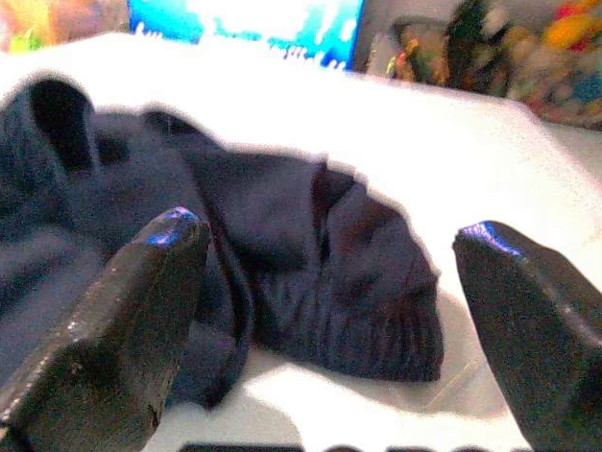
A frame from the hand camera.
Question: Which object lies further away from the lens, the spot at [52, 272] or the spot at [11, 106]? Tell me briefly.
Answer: It's the spot at [11, 106].

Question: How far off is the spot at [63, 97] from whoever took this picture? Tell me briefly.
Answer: About 211mm from the camera.

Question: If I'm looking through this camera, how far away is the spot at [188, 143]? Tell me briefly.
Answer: Roughly 229mm from the viewpoint.

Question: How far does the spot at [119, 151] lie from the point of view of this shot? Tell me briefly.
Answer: Somewhere near 210mm.

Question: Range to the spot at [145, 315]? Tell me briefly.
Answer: The camera is 67mm from the spot at [145, 315].

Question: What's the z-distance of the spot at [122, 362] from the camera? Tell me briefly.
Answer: Roughly 62mm.

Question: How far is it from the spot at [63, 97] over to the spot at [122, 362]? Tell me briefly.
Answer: It comes to 202mm.

